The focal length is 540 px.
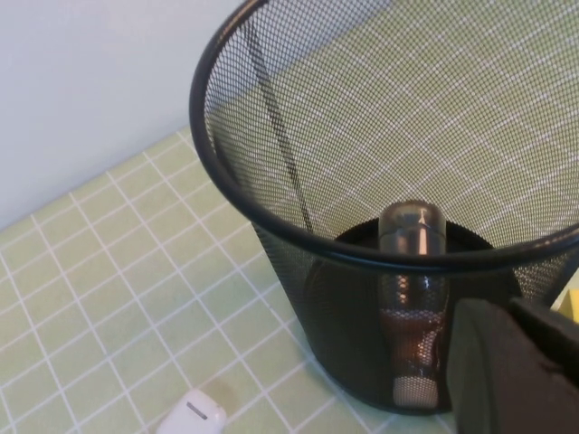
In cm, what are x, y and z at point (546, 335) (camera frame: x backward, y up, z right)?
(-9.2, -1.9, 4.4)

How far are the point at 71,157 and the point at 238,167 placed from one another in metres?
0.39

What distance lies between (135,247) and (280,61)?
0.31 m

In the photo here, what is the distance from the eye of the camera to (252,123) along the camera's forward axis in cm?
35.2

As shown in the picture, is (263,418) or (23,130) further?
(23,130)

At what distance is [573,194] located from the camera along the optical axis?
1.624ft

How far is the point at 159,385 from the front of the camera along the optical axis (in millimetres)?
486

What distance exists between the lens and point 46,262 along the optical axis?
59.9 cm

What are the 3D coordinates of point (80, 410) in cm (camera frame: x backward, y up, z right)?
(-48.5, -16.5, -18.0)

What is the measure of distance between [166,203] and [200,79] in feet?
1.12

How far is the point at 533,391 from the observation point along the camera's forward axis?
7.5 cm

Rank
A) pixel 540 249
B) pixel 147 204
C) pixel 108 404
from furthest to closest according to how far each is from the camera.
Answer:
pixel 147 204 → pixel 108 404 → pixel 540 249

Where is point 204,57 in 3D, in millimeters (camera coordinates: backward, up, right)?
(-300, 92, -45)

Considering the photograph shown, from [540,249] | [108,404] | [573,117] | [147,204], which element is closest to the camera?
[540,249]

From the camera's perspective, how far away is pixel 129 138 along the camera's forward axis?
0.66 metres

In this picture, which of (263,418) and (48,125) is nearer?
(263,418)

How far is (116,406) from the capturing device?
0.48 m

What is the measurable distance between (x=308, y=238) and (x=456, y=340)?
0.12 metres

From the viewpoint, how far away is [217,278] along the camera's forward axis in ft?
1.78

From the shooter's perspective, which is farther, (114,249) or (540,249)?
(114,249)

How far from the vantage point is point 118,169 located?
2.190ft

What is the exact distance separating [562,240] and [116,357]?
0.42 metres

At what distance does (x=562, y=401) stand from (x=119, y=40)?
583 mm
